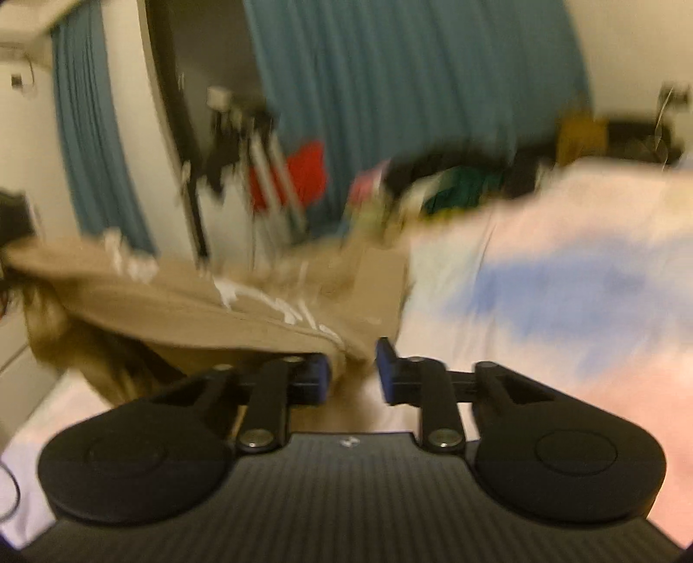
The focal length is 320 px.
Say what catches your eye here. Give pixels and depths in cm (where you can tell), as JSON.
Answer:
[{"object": "garment", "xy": [195, 298]}, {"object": "bed cover", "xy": [563, 282], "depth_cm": 33.9}]

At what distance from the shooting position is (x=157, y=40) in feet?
4.39

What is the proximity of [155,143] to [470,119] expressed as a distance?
167.9cm

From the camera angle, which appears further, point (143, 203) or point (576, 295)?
point (143, 203)

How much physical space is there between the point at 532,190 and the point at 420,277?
87.5 cm

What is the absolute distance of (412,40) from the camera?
1.24m

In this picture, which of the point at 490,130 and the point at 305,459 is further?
the point at 490,130

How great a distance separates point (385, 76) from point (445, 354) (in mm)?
1420

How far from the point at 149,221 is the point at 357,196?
1.25 metres

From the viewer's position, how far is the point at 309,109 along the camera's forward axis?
1.35m

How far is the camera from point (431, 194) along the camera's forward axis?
42.38 inches

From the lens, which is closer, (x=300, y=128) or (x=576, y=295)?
(x=576, y=295)

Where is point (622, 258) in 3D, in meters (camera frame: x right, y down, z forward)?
(0.372, -0.016, 0.328)

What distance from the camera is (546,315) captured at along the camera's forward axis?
29.9 cm

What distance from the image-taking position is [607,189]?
1.497 ft

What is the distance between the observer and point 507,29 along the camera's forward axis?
1.19 metres

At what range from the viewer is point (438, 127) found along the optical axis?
4.604ft

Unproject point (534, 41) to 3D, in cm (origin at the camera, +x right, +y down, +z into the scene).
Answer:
(99.0, -124.7, 121.0)
